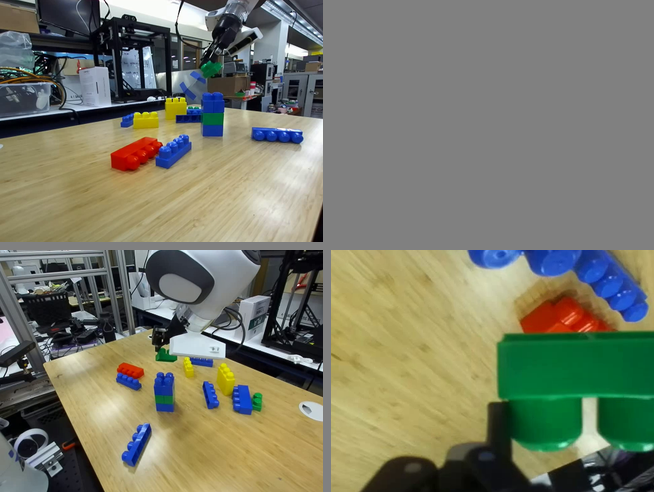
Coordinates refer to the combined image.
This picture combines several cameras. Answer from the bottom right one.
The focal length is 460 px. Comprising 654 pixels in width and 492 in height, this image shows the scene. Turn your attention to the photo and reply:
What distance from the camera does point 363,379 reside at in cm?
47.2

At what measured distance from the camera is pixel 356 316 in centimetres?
39.6

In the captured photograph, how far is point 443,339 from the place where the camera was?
454mm

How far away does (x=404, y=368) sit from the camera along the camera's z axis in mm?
474

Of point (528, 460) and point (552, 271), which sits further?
point (528, 460)

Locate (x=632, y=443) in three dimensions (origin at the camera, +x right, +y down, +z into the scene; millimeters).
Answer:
(46, 24, 150)

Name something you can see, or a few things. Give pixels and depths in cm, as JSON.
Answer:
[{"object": "green block", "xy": [598, 366], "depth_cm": 14.2}]

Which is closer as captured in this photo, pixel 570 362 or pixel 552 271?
pixel 570 362

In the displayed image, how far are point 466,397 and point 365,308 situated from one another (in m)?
0.200

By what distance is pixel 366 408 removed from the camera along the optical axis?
0.516m

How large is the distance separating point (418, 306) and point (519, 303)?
0.097 metres

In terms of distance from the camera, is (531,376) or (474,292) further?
(474,292)

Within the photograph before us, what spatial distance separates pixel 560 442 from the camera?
0.152 meters

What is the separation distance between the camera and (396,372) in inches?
18.76

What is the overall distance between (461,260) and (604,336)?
10.01 inches

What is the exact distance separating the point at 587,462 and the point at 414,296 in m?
0.643

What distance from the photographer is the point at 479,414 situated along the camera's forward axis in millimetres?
603

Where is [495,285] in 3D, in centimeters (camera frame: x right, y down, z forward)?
(0.2, -7.6, 41.4)
